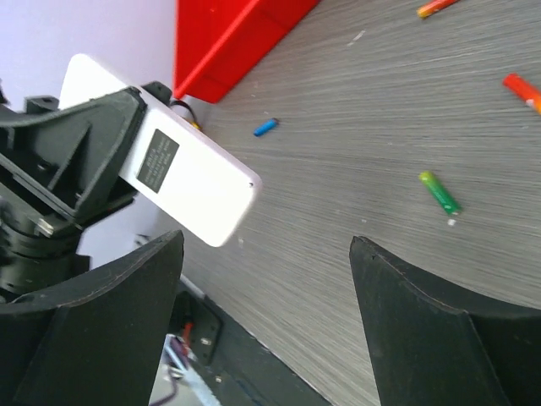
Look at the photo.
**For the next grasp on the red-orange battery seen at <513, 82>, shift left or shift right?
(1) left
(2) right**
(2) right

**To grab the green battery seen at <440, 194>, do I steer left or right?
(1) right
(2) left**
(1) right

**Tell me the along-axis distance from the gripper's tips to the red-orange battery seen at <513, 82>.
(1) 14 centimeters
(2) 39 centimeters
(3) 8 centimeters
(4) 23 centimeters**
(1) 14 centimeters

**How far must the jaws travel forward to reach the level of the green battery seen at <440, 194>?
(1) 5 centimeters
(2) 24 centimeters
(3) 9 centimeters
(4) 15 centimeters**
(3) 9 centimeters

